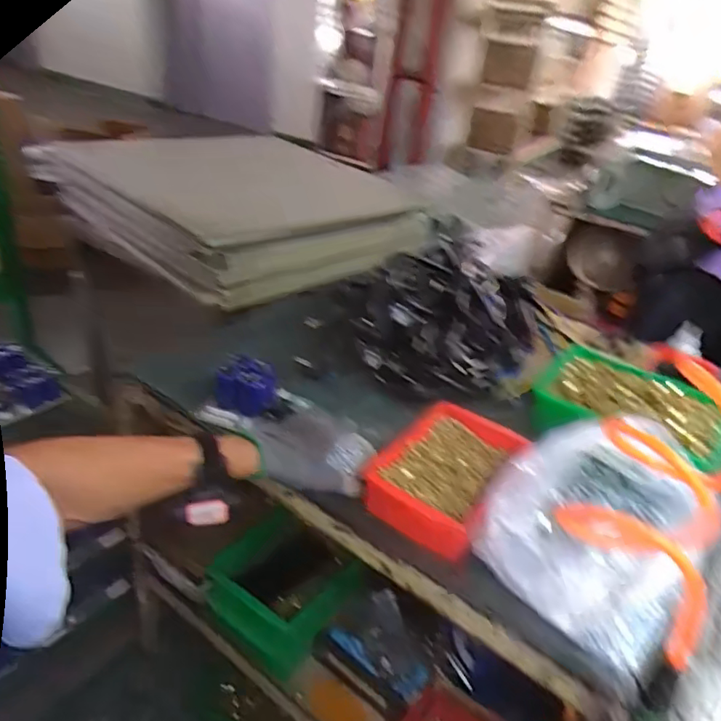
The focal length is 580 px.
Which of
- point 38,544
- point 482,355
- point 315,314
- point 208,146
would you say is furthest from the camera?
point 208,146

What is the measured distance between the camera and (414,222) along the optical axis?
1440 millimetres

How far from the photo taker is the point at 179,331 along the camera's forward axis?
195.0 cm

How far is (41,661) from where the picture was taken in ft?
3.888

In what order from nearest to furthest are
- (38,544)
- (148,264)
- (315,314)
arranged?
(38,544) → (315,314) → (148,264)

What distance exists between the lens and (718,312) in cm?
111.1

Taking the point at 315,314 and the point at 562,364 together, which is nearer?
the point at 562,364

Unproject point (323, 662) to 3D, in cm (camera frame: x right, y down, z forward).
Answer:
(-6.0, 48.2, 92.1)

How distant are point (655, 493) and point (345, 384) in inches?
18.31

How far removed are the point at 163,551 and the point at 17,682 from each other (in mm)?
530

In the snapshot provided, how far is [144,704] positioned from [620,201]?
201.0 centimetres

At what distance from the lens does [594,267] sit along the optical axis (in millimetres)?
2156

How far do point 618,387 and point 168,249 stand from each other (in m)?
0.838

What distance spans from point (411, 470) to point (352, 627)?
0.436 meters

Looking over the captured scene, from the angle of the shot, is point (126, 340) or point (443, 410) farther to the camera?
point (126, 340)

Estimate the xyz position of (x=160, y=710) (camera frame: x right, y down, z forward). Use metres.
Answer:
(-0.408, 0.716, 1.180)

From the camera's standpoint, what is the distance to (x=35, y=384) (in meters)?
1.120

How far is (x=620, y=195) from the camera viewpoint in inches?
79.08

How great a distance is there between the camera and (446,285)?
1.027 meters

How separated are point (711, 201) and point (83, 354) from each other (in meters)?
1.889

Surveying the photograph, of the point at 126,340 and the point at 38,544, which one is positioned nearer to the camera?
the point at 38,544

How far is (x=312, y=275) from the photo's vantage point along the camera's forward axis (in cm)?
117.5

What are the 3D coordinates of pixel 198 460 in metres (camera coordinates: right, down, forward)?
(-0.162, 0.100, 0.577)
